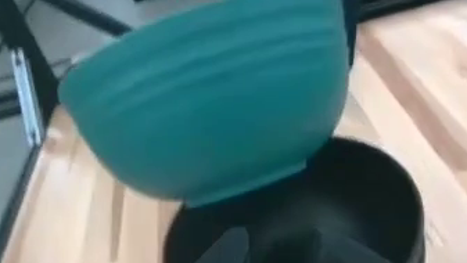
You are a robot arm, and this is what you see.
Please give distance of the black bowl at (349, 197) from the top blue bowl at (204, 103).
12.8 cm
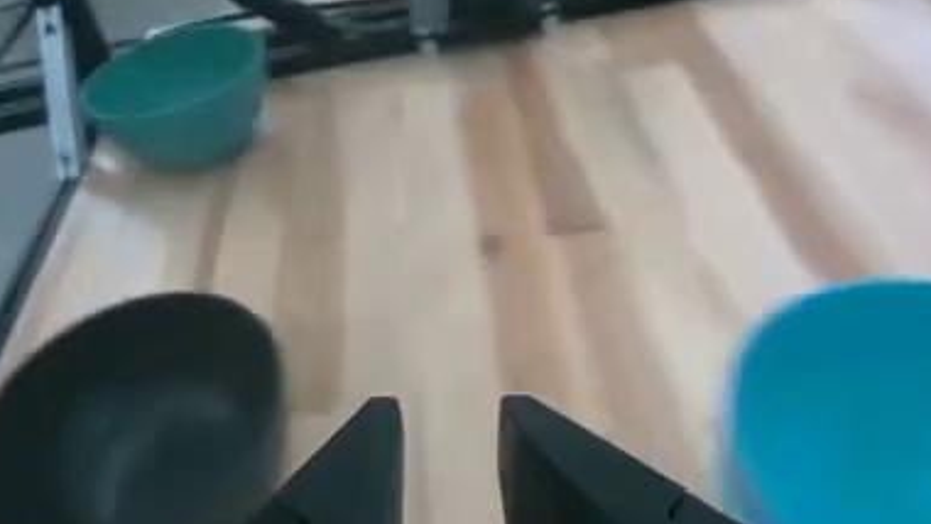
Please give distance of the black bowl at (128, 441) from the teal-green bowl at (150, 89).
36.6 cm
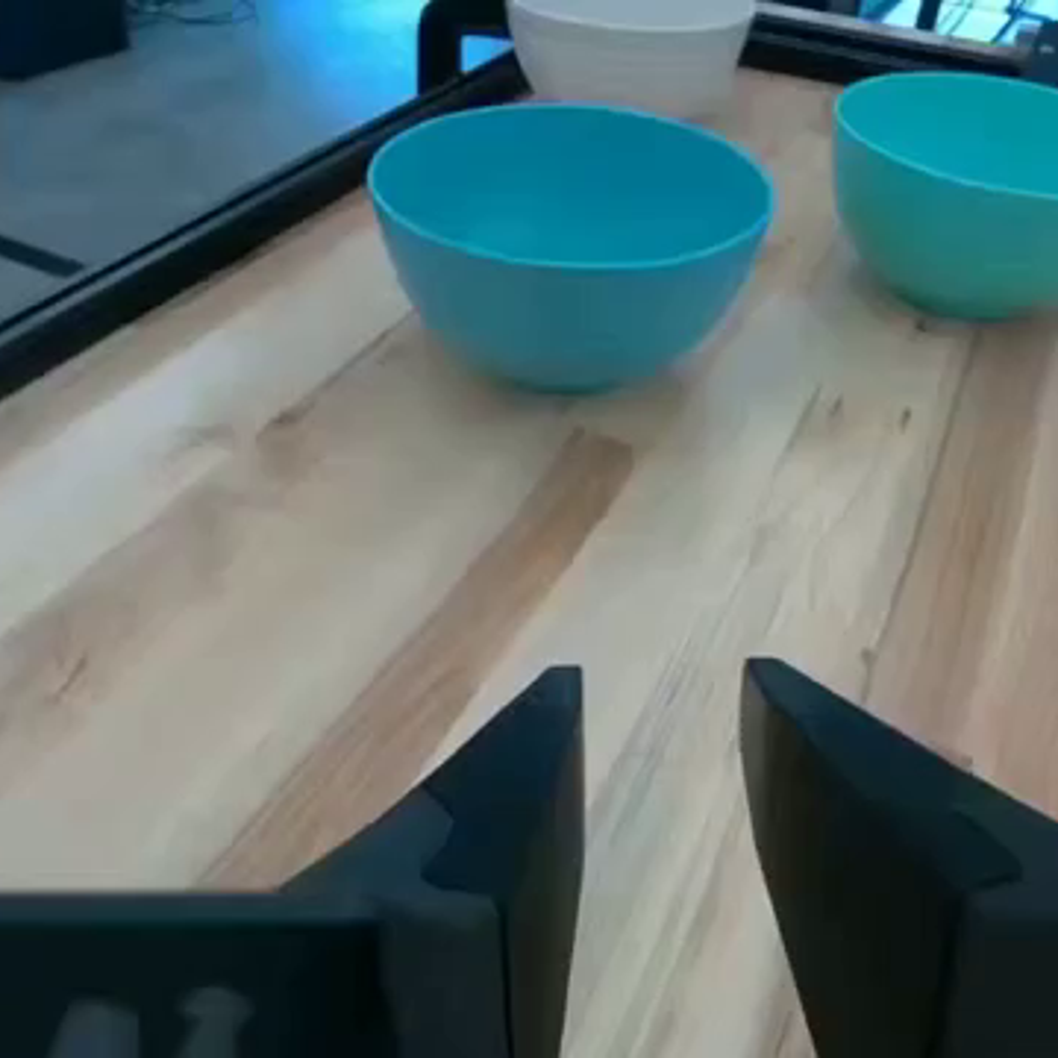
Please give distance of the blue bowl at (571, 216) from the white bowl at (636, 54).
16.8 cm
